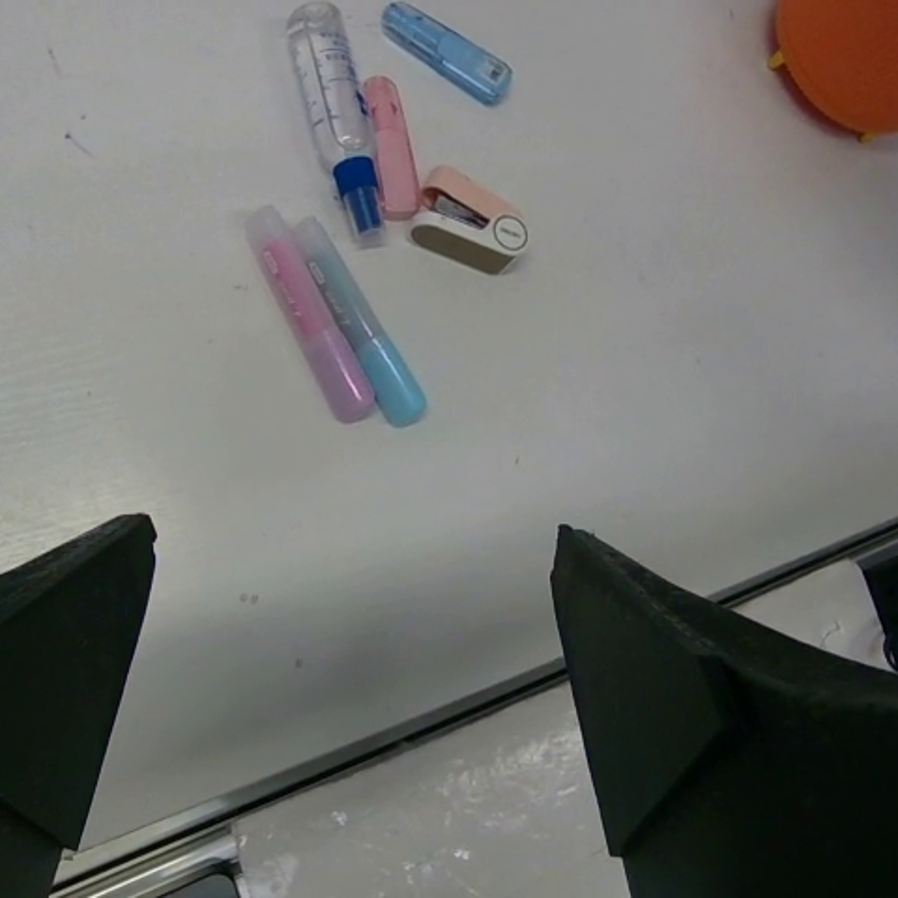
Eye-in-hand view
What's the lateral misalignment of the pink case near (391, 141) relative to the jaws?
Answer:
right 11mm
gripper pushed 400mm where it points... still short of the blue pen near (397, 391)?
Answer:
no
How far past the fingertips, in the pointing direction, is the pink case?
Answer:
313mm
How far to the side of the end effector does the blue pen near (397, 391) lie?
Answer:
right 15mm
